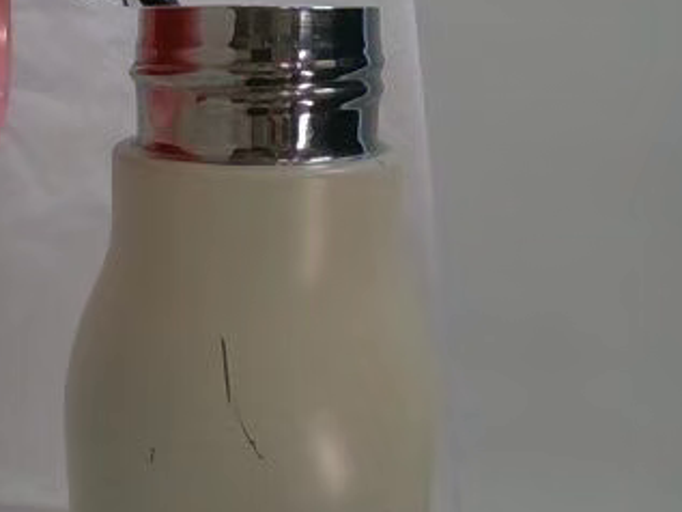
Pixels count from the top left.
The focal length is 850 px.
### Answer this for the image: pixel [138, 257] closer to the camera than pixel [538, 226]?
[A] Yes [B] No
A

### What distance is pixel [640, 119] from the camera at?
[A] 34.4 inches [B] 21.7 inches
A

### how far between pixel [199, 390] and pixel [76, 22]
[A] 8.5 inches [B] 12.8 inches [C] 19.2 inches [D] 5.7 inches
C

### Is pixel [199, 390] nearer to the camera than pixel [76, 22], or the other way round?
[A] pixel [199, 390] [B] pixel [76, 22]
A

### Estimate the camera's range to pixel [110, 78].
[A] 10.3 inches [B] 21.7 inches
B

### Next, the distance between pixel [138, 257] and pixel [110, 78].
[A] 11.6 inches [B] 18.0 inches [C] 28.0 inches [D] 43.5 inches
B

### Does the gap between the lens and pixel [573, 13] exceed 50 inches?
[A] No [B] Yes
A

### I'm wondering how far pixel [573, 13] is from pixel [538, 226].
[A] 8.1 inches [B] 47.7 inches [C] 26.4 inches [D] 14.6 inches
A

